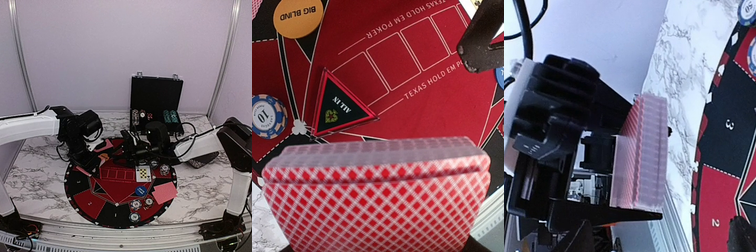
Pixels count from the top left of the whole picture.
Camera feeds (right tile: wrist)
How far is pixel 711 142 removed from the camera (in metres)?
0.285

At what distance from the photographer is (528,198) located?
13.8 cm

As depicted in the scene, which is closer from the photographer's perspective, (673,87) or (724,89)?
(724,89)

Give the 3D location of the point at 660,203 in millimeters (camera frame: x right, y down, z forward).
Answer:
(14, 38, 115)

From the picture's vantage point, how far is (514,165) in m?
0.136

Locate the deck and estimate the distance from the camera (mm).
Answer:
(643, 150), 122 mm

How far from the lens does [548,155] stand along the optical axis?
9.5cm

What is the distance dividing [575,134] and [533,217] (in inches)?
3.62

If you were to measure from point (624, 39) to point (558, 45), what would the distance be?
17.3cm

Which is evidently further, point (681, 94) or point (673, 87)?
point (673, 87)

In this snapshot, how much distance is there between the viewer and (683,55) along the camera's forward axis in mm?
395

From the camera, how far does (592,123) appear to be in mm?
193

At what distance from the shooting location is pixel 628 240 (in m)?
0.636

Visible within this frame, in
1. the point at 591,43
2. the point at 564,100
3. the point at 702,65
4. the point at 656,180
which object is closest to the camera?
the point at 564,100

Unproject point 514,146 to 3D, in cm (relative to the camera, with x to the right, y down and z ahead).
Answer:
(-4.9, 0.9, 9.5)

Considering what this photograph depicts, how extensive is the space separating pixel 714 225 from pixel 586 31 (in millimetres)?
521

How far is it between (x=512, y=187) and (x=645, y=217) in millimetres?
87

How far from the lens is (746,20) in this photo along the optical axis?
20.6 centimetres
